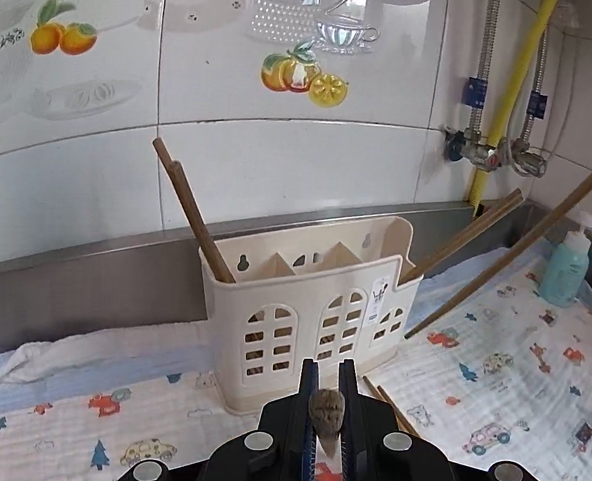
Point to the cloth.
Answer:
[34,427]

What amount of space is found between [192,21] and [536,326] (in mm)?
555

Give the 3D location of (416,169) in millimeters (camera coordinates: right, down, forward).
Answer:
(161, -98, 464)

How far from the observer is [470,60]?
415mm

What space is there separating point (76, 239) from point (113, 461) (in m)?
0.21

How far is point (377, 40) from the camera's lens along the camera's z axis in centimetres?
35.7

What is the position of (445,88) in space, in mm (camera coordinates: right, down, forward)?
(192, -208, 421)

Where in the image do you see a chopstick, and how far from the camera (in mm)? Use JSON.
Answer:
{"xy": [327, 415], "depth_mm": 92}

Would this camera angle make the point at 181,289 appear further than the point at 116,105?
Yes

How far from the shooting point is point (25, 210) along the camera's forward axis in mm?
279

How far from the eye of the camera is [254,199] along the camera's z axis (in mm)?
386

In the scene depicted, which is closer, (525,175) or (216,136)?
(216,136)

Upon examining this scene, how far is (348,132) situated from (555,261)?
0.39m

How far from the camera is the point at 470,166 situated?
50.2cm

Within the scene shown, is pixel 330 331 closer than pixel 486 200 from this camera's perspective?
Yes

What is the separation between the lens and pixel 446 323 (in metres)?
0.42

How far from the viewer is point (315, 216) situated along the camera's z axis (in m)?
0.42

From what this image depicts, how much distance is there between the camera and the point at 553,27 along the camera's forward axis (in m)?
0.44

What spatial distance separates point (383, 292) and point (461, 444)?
160 millimetres
